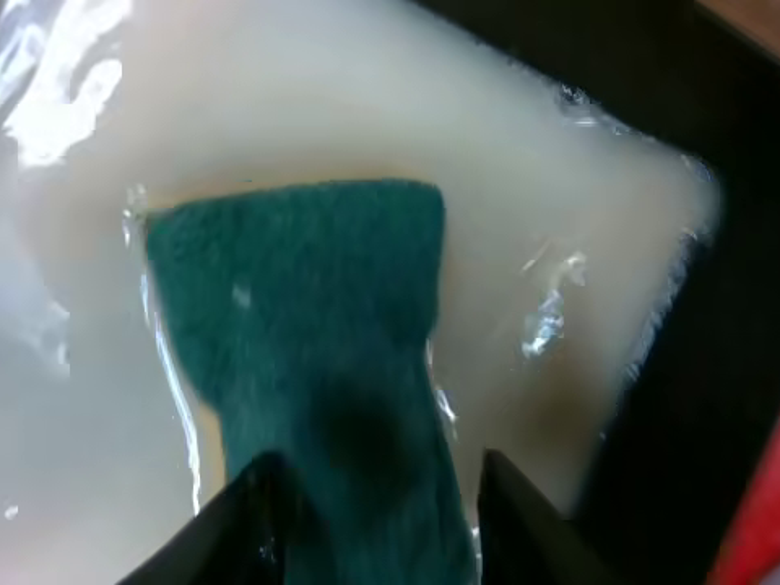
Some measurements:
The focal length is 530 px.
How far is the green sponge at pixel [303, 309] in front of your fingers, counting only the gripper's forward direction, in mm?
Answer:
About 23 mm, forward only.
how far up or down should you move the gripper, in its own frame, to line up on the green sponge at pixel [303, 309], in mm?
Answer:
Move 23 mm up.
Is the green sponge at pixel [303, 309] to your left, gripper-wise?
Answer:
Yes.
